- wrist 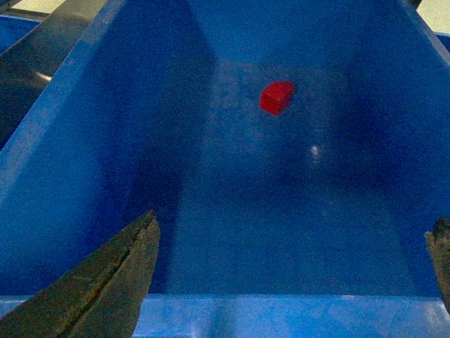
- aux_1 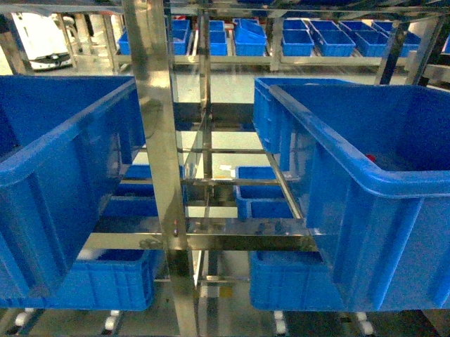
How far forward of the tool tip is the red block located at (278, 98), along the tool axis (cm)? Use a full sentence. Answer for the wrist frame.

Ignoring sideways offset, the red block located at (278, 98) is ahead of the fingertips along the gripper's axis by 37.5 cm.

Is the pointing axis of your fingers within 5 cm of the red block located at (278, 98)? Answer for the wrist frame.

no

